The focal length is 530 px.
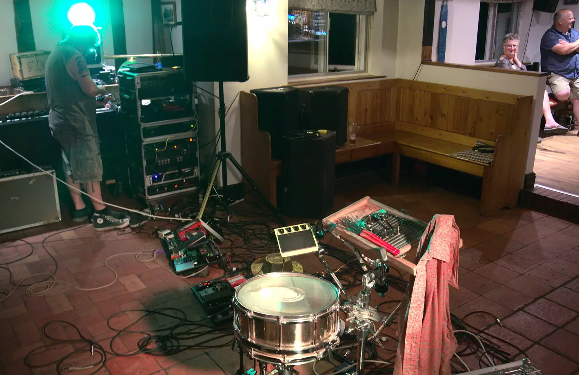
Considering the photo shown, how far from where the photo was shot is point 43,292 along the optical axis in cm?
381

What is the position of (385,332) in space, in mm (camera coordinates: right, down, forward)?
(611, 924, 3367)

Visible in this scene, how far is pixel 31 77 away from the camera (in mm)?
5225

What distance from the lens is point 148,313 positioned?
140 inches

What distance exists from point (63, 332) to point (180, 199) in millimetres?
2391

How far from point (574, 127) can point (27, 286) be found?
24.9ft

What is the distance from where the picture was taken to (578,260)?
4347mm

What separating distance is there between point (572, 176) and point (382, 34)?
2.69m

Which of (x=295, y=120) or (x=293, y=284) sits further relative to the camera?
(x=295, y=120)

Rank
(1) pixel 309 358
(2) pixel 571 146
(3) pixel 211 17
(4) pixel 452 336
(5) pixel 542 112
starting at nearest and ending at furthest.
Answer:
1. (1) pixel 309 358
2. (4) pixel 452 336
3. (3) pixel 211 17
4. (5) pixel 542 112
5. (2) pixel 571 146

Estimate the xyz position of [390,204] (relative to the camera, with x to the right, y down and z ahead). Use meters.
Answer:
(1.05, 0.17, 5.51)

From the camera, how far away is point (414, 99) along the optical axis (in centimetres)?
641

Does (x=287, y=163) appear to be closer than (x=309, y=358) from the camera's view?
No

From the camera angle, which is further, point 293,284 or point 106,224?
point 106,224

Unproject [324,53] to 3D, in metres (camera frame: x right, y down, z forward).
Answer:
(0.42, -1.58, 6.20)

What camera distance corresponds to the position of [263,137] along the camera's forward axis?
16.9ft

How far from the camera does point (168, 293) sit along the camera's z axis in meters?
3.82

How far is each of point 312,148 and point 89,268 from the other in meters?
2.21

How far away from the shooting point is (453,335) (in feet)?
8.84

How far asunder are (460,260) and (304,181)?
5.15 feet

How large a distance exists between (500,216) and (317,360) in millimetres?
3554

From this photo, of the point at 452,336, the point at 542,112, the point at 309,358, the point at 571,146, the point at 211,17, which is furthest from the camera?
the point at 571,146

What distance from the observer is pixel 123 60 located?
20.5 feet
